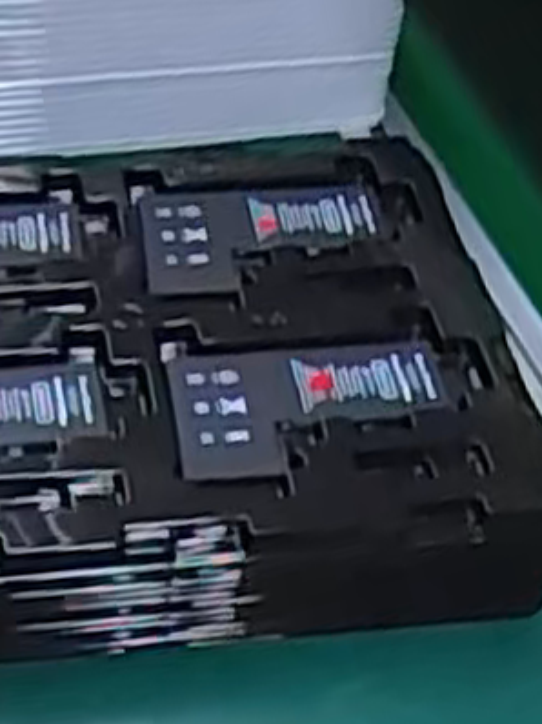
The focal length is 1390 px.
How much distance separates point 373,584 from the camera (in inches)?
19.44

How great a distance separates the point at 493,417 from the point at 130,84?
27.2 cm

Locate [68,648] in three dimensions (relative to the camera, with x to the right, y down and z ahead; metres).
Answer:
(-0.072, 0.101, 0.487)

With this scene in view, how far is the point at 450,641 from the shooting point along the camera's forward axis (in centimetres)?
51.4

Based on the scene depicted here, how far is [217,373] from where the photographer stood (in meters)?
0.521

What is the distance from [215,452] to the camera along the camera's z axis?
496mm

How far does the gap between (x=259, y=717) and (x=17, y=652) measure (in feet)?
0.287

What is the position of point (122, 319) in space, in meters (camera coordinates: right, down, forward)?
(-0.058, -0.017, 0.540)

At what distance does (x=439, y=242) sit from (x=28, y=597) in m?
0.236

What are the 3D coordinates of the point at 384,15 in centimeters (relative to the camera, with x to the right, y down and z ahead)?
(5.5, -16.9, 68.9)

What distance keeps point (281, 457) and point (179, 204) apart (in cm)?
14.7

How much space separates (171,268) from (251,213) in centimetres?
4.7

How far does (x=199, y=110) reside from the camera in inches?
27.74

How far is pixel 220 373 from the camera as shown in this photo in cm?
52.1

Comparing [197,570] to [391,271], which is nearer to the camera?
[197,570]

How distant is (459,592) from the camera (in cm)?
50.3

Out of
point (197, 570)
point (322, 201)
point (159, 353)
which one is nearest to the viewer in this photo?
point (197, 570)

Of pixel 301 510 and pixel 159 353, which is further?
pixel 159 353

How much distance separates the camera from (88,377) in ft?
1.698

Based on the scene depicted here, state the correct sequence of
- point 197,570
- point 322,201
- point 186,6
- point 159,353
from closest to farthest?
point 197,570 → point 159,353 → point 322,201 → point 186,6

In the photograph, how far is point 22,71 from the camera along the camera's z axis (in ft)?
2.178

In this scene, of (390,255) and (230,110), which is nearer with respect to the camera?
(390,255)
